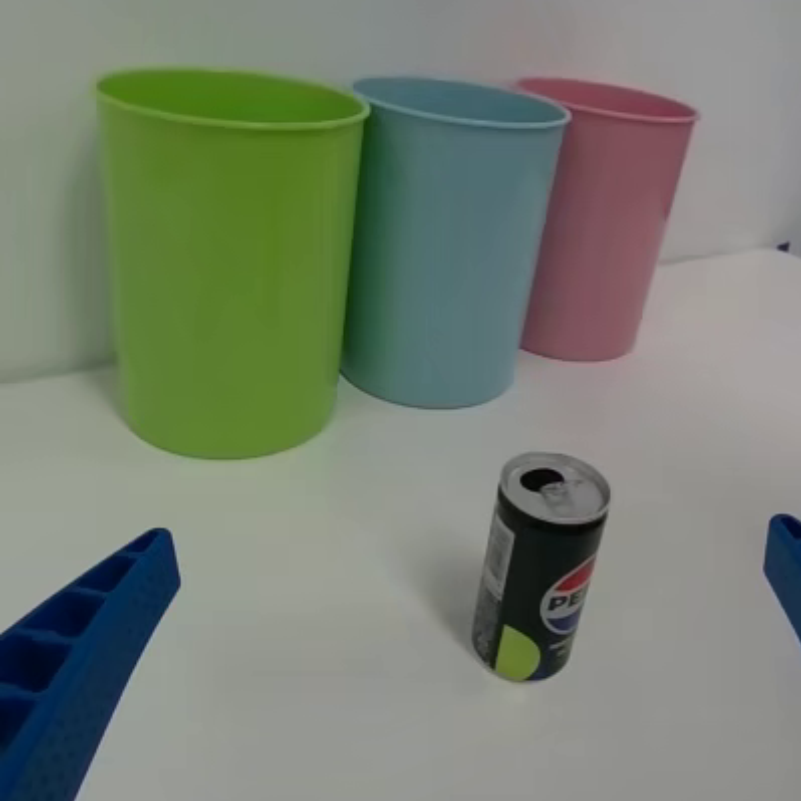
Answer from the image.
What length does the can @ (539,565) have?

11.3 cm end to end.

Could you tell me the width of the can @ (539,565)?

That'd be about 5.1 cm.

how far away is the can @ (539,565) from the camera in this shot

35.6 cm from the camera.

